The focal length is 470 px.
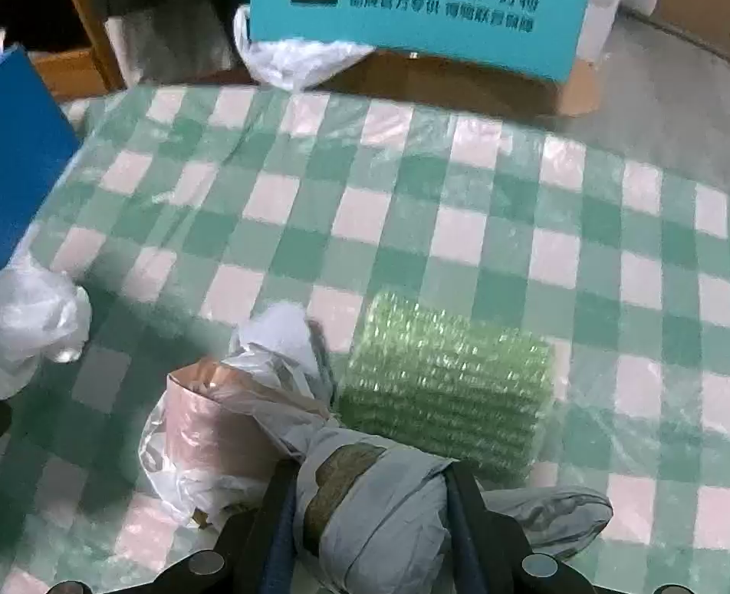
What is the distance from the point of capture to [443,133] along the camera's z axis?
0.970 feet

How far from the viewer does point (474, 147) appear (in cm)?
29.3

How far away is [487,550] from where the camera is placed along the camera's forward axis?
0.252 ft

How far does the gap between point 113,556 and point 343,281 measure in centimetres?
19.5

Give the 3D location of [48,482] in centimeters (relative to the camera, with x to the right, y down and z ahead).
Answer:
(-17.5, 9.5, 20.3)

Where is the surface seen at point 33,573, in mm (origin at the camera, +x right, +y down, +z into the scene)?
(-179, 139, 172)

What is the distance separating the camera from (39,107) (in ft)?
0.883

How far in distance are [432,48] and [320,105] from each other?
20.6 cm

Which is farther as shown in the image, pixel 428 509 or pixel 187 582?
pixel 428 509

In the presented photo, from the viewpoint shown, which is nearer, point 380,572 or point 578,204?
point 380,572

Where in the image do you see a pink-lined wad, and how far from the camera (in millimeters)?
(208, 430), 114 millimeters

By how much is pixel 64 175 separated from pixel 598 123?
3.084 ft

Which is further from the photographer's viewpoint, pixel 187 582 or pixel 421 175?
pixel 421 175

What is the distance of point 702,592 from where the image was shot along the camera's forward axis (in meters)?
0.166

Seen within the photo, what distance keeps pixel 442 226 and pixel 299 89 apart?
296 millimetres

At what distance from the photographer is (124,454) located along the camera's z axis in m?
0.216

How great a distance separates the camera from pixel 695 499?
0.194 m

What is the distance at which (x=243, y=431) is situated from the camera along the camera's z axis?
4.50 inches
